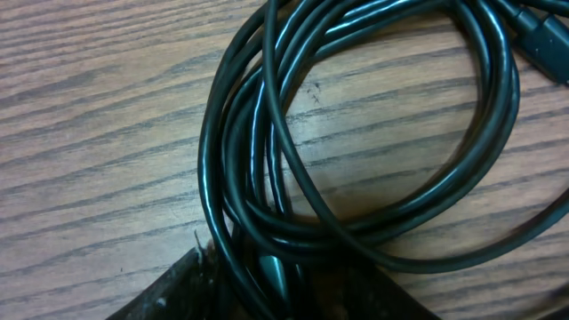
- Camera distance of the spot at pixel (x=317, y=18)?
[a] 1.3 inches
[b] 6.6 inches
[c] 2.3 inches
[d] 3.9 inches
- [d]
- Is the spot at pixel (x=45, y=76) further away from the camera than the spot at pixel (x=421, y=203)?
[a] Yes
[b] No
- [a]
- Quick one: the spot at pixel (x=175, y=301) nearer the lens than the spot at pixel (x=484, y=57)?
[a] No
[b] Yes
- [b]
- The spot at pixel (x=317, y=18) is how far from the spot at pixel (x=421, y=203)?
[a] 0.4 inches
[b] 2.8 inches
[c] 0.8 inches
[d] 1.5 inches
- [b]
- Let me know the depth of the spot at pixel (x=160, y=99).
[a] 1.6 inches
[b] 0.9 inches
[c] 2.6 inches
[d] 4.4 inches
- [d]
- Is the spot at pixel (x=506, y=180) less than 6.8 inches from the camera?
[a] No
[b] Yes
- [b]
